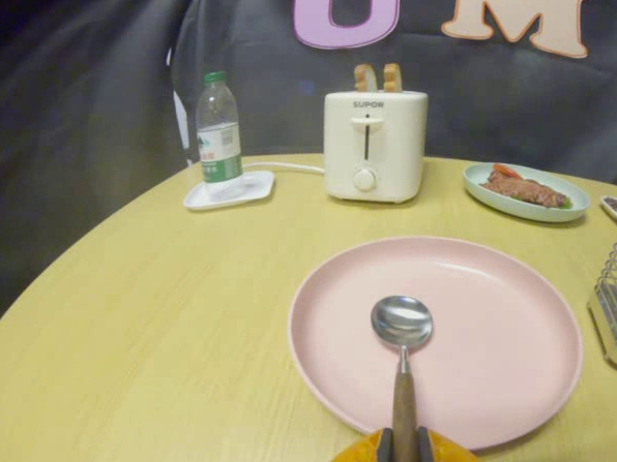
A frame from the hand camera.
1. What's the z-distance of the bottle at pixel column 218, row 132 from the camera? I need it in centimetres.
It's 45 cm away.
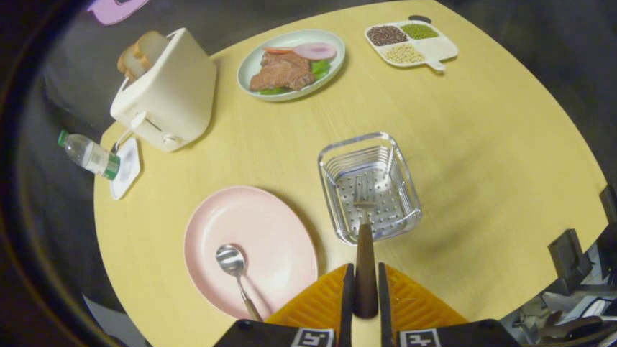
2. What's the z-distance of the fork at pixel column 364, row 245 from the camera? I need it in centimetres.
It's 15 cm away.
